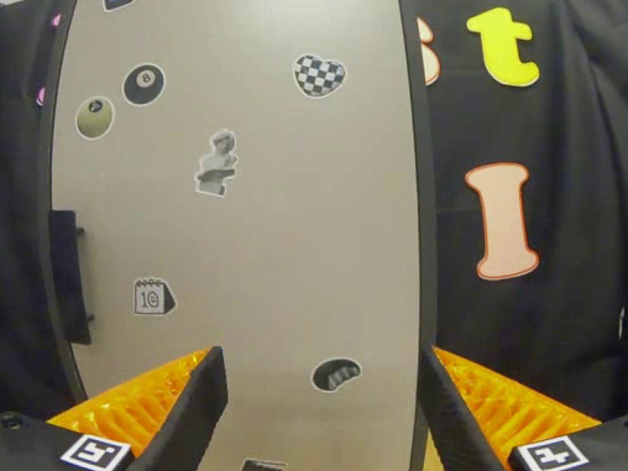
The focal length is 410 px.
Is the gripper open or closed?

It is open.

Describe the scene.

A gripper with two orange, ribbed fingers and black-and-white markers faces a light grey panel with dark edges and a dark handle on the left. Several stickers are scattered over the panel, mostly in black, white and grey. Dark fabric hangs on both sides, with colourful letter shapes on the right.

How far into the scene is the point at [132, 244], counting from the camera? I need it in cm. Digits only.

34.9

What's nearer the camera in this picture, the point at [592, 335] or the cabinet door at [242, 231]?

cabinet door at [242, 231]

The point at [592, 335] from the cabinet door at [242, 231], distance? I need it in cm. Digits only.

93.9

Which is the closer of the two, the point at [68, 22] or the point at [24, 225]?

point at [68, 22]

